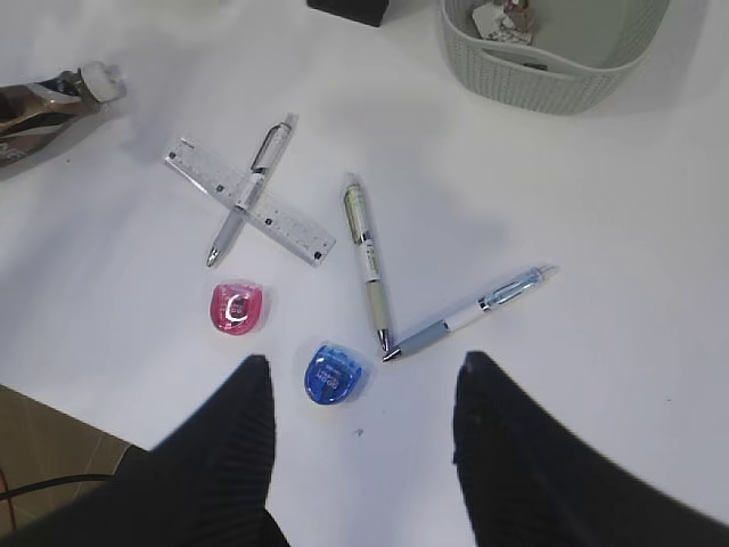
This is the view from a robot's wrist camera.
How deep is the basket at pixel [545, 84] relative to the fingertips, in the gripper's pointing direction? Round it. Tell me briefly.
13 inches in the pointing direction.
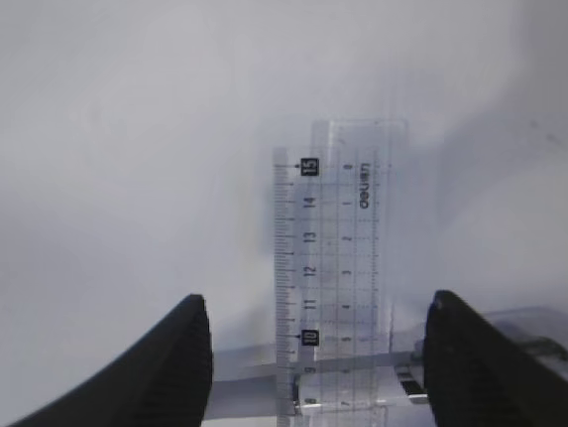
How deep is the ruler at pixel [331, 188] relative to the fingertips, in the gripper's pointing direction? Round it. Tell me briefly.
1 inch in the pointing direction.
